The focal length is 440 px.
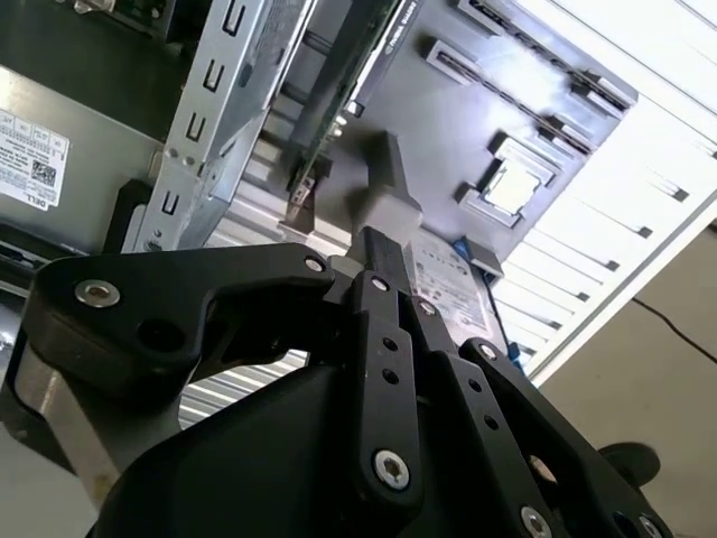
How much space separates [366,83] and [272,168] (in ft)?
0.444

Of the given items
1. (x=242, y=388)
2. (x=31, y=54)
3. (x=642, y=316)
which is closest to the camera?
(x=31, y=54)

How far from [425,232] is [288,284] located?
0.925ft

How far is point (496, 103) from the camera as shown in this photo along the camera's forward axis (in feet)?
1.072

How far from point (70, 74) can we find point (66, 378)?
19.8 centimetres

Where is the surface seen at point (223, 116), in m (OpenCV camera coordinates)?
(-0.055, -0.062, 0.180)

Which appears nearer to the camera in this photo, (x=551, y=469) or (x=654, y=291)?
(x=551, y=469)

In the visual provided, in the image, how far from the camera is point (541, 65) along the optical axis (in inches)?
12.31

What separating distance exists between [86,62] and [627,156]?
380 millimetres

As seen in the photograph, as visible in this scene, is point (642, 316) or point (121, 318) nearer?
point (121, 318)

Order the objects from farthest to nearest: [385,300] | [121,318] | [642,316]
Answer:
[642,316]
[385,300]
[121,318]

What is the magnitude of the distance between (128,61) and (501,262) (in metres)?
0.322

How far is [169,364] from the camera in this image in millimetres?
65

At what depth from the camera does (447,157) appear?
349 mm

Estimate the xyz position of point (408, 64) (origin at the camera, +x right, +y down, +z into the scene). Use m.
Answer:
(0.036, -0.145, 0.314)

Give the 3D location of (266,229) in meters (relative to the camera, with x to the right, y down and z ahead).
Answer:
(-0.081, -0.035, 0.394)

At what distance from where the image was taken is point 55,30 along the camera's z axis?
23.6cm

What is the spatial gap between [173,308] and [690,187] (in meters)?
0.433

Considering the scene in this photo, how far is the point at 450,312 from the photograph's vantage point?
0.292 m

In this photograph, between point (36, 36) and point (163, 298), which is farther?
point (36, 36)

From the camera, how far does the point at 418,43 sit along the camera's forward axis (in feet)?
1.007

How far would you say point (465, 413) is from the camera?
8.3 centimetres

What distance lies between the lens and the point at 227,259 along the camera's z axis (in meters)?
0.096
